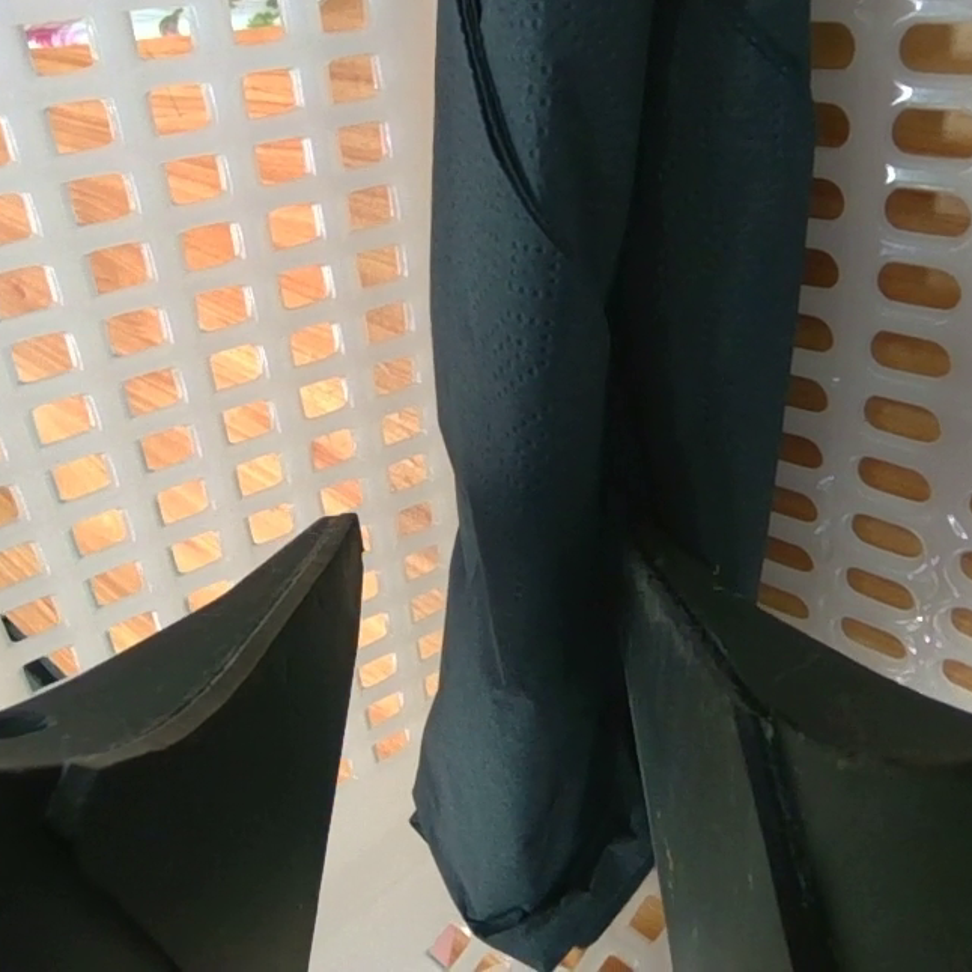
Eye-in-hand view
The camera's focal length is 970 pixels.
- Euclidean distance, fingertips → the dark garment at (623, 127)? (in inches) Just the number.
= 2.6
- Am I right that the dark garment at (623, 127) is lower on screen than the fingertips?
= no
